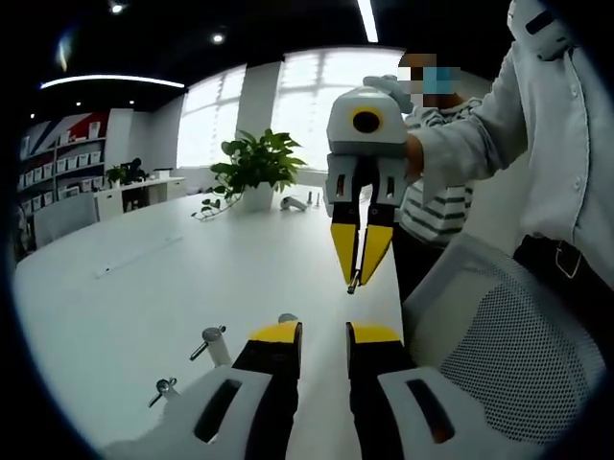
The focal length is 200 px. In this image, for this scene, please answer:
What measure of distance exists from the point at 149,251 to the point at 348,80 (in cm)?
271.6

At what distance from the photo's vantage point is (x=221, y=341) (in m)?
0.148

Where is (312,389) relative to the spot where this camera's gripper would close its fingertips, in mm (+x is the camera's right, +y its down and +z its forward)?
(-13, 102, 47)

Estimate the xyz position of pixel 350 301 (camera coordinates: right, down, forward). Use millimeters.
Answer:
(49, 114, 323)

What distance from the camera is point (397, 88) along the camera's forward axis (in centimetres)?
14.5

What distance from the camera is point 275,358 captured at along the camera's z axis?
0.070 m

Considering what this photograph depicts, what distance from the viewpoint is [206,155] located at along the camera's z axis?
117.64 inches

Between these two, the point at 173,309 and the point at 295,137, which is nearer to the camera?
the point at 173,309

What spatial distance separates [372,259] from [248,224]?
589 millimetres

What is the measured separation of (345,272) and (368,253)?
0.075 ft

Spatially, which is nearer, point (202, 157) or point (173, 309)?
point (173, 309)

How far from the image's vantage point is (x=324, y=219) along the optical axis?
812 mm

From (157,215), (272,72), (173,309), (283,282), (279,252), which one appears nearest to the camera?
(173,309)

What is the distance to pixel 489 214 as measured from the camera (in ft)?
3.712

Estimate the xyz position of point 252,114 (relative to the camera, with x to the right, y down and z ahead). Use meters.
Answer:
(-1.006, -1.739, 2.472)

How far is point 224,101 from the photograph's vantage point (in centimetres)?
264.6

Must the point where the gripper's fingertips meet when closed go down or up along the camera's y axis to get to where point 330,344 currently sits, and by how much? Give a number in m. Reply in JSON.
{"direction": "down", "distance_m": 0.083}

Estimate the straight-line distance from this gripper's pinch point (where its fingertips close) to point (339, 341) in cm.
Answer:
14.6

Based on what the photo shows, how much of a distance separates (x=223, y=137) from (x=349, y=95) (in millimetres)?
3468

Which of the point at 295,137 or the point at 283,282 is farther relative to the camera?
the point at 295,137

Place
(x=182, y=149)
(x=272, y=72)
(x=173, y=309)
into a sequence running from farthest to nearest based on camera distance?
(x=182, y=149) → (x=272, y=72) → (x=173, y=309)

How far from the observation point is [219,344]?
5.71 inches

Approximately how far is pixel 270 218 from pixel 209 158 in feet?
10.178

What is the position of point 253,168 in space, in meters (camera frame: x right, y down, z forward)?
(-0.275, -0.265, 0.761)

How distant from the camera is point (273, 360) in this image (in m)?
0.069

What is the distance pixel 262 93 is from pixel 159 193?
227.1 cm

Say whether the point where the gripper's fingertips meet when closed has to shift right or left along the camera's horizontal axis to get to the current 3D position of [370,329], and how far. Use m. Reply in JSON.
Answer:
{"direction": "right", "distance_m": 0.022}
